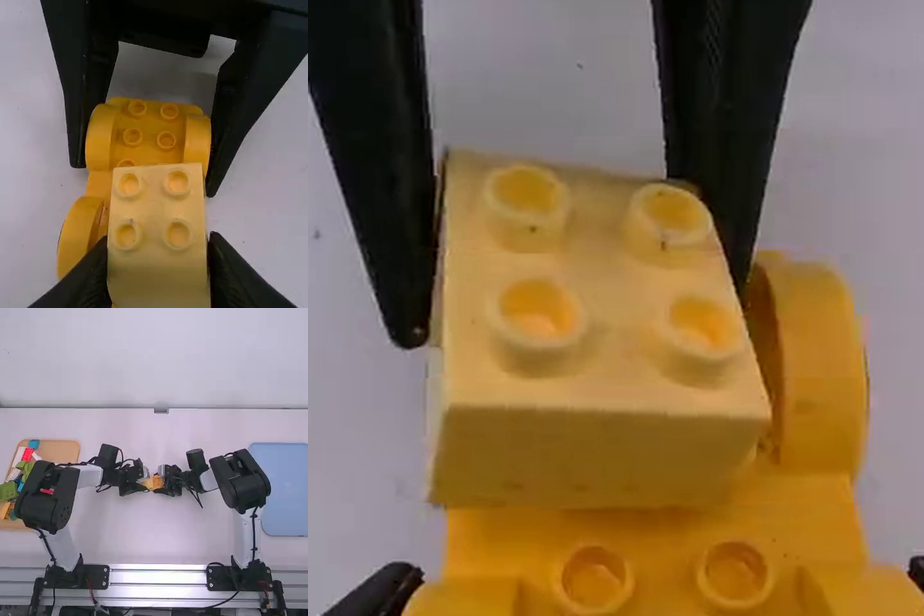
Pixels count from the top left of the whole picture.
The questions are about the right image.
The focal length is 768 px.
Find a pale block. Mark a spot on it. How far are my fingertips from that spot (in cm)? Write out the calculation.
Where the fingertips would meet: at (674, 605), depth ≈ 9.5 cm
Pale block: at (597, 336), depth ≈ 7.7 cm
Forward = object depth - fingertip depth = 7.7 - 9.5 = -1.8 cm
Right of the fingertips ≈ -0.8 cm
Down from the fingertips ≈ -3.4 cm
Straight-line distance = √(forward² + right² + down²) = √((-1.8)² + (-0.8)² + (-3.4)²) = 3.9 cm
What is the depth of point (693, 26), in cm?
11.4
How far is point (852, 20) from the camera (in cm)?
21.2
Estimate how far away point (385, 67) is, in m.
0.08
